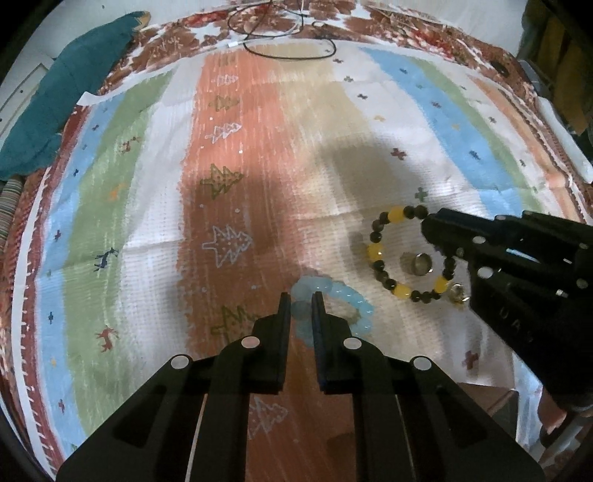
How far does the striped cloth at (259,148) lie from the point of view of this shot? In cm, please. Tell me briefly.
Roughly 21.4 cm.
How far does pixel (168,330) lie from the point of view of this shot? In cm, please. Tell me briefly.
Roughly 14.6 cm.
How far does the small gold charm at (457,293) lie from the point of view of this shot? In cm, please. Tell me briefly.
Roughly 16.8 cm.
How far does pixel (266,226) lie from the point of view of this shot? In cm, please. Tell me briefly.
Roughly 18.4 cm.
How far does pixel (292,274) lie from the point of view of this shot? In cm, please. Tell me briefly.
Roughly 17.1 cm.
